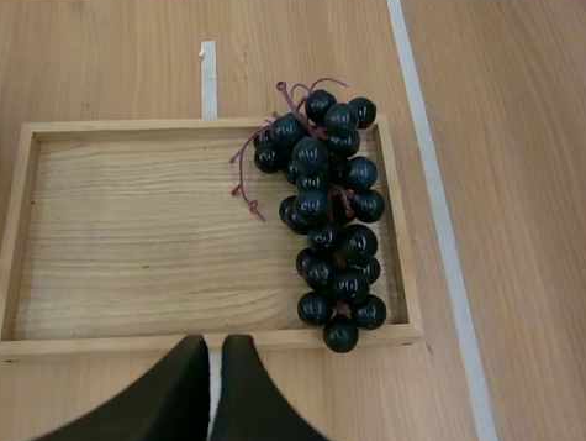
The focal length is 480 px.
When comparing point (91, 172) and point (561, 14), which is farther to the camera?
point (561, 14)

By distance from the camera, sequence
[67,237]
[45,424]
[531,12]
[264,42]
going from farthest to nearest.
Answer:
[531,12] > [264,42] > [67,237] > [45,424]

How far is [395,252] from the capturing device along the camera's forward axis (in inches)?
12.53

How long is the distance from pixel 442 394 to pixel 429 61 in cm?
26.2

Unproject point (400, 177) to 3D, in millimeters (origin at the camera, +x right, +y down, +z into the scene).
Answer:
(79, -32, 359)

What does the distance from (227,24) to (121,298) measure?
0.245 metres

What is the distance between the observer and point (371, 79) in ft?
1.284

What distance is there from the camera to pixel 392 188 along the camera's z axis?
329mm

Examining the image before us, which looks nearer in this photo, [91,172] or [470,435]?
[470,435]

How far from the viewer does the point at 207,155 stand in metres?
0.344

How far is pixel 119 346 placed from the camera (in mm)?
276

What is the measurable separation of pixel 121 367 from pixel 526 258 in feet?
0.929

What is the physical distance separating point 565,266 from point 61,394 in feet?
1.138

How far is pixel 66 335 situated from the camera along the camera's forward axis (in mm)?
289

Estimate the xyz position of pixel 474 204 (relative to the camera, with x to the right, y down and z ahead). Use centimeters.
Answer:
(13.2, -1.2, 35.6)

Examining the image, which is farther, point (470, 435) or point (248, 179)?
point (248, 179)

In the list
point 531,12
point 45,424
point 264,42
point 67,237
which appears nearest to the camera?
point 45,424

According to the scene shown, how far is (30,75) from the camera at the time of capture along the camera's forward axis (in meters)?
0.369

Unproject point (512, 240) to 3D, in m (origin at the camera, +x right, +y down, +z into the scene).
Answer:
(0.156, 0.014, 0.347)

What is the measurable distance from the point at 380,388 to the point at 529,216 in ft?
0.553

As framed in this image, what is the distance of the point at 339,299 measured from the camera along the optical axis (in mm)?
276

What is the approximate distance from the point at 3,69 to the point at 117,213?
167mm

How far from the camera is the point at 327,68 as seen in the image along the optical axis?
39.2 centimetres
